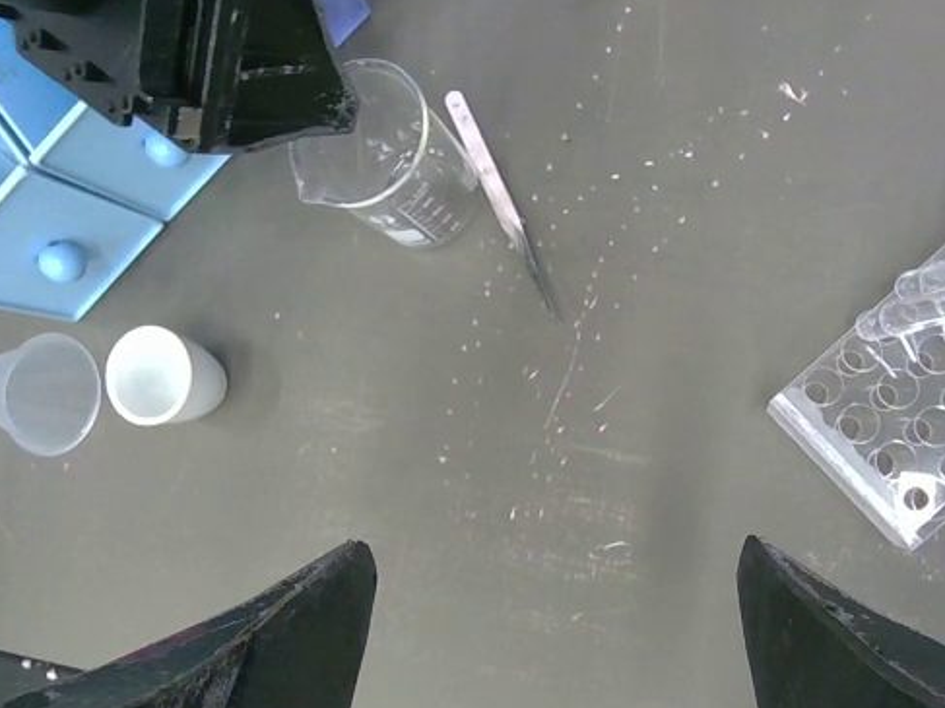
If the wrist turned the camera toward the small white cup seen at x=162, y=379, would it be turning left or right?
left
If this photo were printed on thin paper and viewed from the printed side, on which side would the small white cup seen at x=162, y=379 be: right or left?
left
